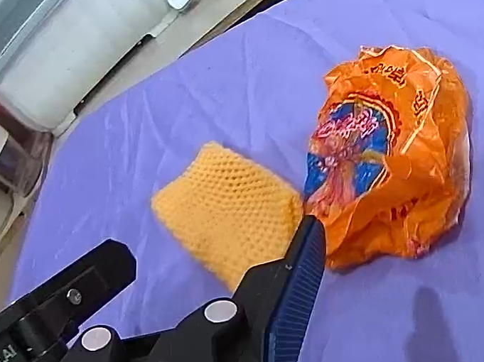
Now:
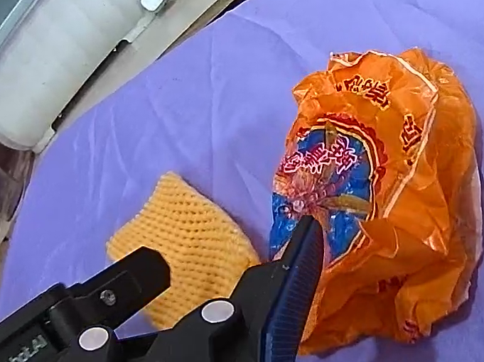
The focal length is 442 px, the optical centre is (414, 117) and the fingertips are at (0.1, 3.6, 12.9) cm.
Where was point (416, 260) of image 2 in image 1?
[422, 184]
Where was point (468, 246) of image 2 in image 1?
[459, 187]
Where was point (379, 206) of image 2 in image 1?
[395, 153]
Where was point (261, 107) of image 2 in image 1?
[293, 90]
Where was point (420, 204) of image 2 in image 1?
[426, 148]
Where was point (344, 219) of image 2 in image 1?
[366, 167]
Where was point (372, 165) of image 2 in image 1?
[389, 128]
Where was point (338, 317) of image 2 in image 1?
[360, 236]
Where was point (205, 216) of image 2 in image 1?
[246, 174]
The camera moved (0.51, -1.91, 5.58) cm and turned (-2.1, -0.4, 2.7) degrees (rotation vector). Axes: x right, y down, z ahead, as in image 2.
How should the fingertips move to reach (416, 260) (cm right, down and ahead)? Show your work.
Match in image 1: (422, 184)
Lens distortion: small
With the camera's turn undone = (422, 184) rotated by (2.1, 0.4, -2.7) degrees = (428, 167)
Shift in y = 167 − 260 = -93 px
Pixels from centre = 167 − 117 = 50 px
Depth = (focal length × move down − pixels from centre × move ahead) ÷ shift = (442 × (-1.91) − 50 × 5.58) ÷ (-93) = (-844.22 − 279) ÷ (-93) = -1123.22 ÷ (-93) = 12.1 cm
Right of the camera = (x − centre x) × depth ÷ focal length = (416 − 414) × 12.1 ÷ 442 = 0.1 cm
Down from the camera = (y − centre y) × depth ÷ focal length = (260 − 117) × 12.1 ÷ 442 = 3.9 cm
From the fingertips = (right, down, depth) − fingertips = (0.1, 3.9, 12.1) − (0.1, 3.6, 12.9) = (0.0, 0.3, -0.8) cm
Would the fingertips close on that exact spot? yes
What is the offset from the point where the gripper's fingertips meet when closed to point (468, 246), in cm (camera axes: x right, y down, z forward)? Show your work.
Match in image 1: (459, 187)
Lens distortion: small
With the camera's turn undone = (459, 187) rotated by (2.1, 0.4, -2.7) degrees = (465, 168)
Shift in y = 168 − 246 = -78 px
Pixels from centre = 168 − 117 = 51 px
Depth = (focal length × move down − pixels from centre × move ahead) ÷ shift = (442 × (-1.91) − 51 × 5.58) ÷ (-78) = (-844.22 − 284.58) ÷ (-78) = -1128.8 ÷ (-78) = 14.5 cm
Right of the camera ≈ 1.8 cm
Down from the camera ≈ 4.4 cm
From the fingertips = (right, down, depth) − fingertips = (1.8, 4.4, 14.5) − (0.1, 3.6, 12.9) = (1.7, 0.8, 1.6) cm
Would the fingertips close on that exact spot? maybe
